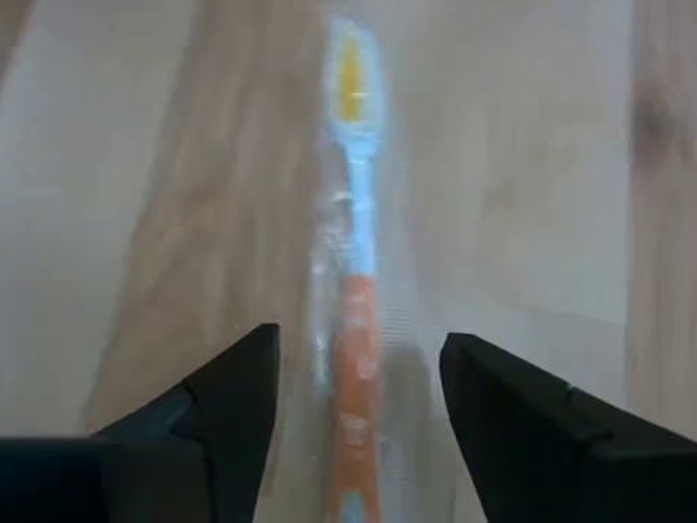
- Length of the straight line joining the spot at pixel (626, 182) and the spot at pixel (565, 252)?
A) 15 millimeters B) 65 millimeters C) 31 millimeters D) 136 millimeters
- C
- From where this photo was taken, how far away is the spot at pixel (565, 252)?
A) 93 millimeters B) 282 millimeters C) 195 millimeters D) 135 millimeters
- D
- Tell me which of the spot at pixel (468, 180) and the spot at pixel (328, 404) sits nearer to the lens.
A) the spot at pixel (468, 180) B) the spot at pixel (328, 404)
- B
